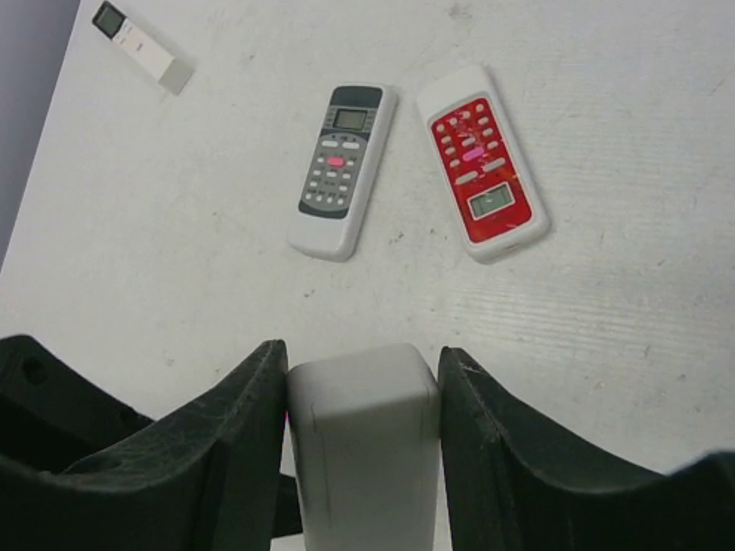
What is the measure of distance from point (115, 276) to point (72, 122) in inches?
8.15

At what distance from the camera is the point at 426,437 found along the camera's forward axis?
13.6cm

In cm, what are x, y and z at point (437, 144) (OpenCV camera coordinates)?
(4.7, -8.8, 39.4)

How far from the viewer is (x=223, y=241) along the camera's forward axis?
49.0cm

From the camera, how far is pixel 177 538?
0.07 meters

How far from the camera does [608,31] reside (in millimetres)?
371

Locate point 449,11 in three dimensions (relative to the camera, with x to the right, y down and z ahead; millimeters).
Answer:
(60, -195, 433)

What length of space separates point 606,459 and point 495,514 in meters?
0.02

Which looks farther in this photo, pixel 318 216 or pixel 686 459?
pixel 318 216

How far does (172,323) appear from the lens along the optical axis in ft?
1.63

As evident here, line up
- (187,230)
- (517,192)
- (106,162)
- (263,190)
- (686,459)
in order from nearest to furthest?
(686,459)
(517,192)
(263,190)
(187,230)
(106,162)

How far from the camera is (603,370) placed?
0.33m

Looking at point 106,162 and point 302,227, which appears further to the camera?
point 106,162

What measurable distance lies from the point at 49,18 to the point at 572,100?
65.2cm

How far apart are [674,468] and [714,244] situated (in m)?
0.12

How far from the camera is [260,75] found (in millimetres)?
511

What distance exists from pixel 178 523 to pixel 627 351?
1.011ft

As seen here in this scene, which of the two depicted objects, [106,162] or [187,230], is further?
[106,162]

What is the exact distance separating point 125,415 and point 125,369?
0.36 metres

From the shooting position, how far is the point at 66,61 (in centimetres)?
66.7

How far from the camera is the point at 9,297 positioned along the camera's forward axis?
62.4 cm

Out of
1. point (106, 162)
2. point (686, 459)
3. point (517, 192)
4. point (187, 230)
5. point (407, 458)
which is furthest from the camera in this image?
point (106, 162)

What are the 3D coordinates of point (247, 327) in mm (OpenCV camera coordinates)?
(-94, 41, 458)
